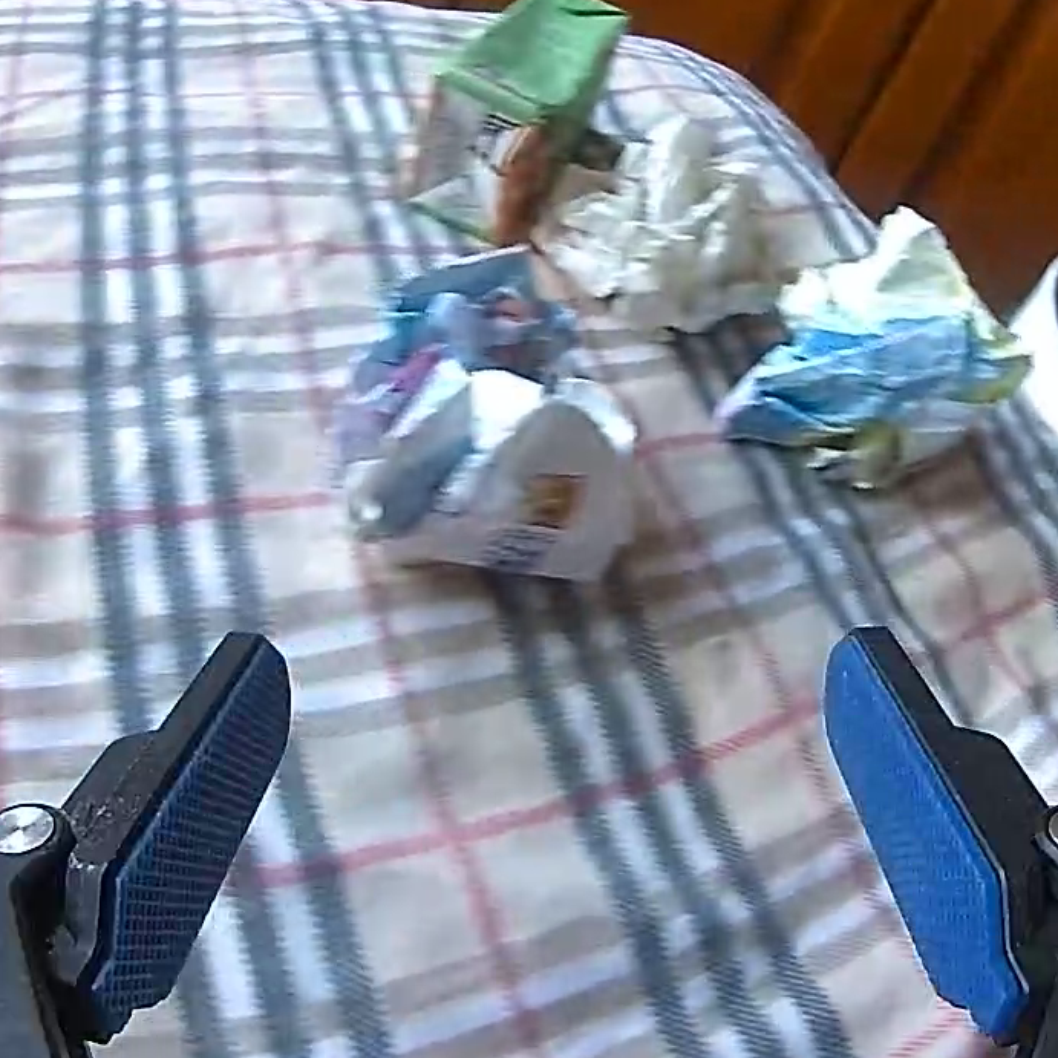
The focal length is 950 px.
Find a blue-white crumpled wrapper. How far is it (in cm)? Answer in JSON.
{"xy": [879, 348], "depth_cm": 20.8}
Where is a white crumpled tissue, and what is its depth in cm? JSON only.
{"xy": [685, 227], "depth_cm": 23.6}
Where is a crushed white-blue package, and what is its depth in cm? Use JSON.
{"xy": [495, 447], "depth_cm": 15.9}
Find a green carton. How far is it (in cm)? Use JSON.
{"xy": [527, 98], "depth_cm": 24.3}
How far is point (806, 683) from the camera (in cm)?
19.5
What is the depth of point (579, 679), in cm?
18.2
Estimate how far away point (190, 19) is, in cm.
29.2
